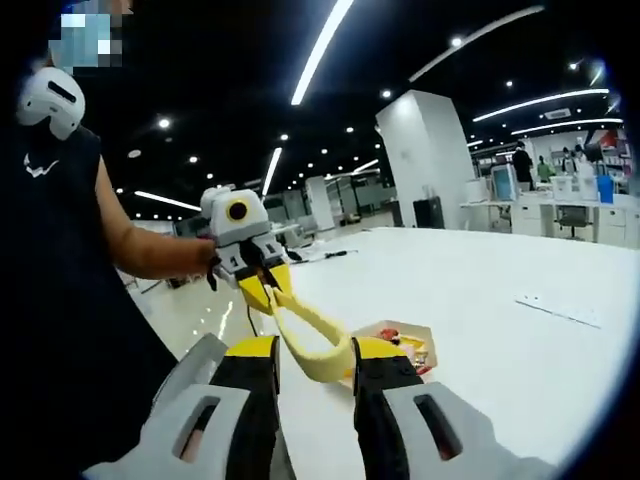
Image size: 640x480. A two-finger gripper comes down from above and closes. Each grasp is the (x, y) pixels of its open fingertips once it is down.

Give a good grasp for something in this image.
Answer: [[283, 368], [350, 346]]

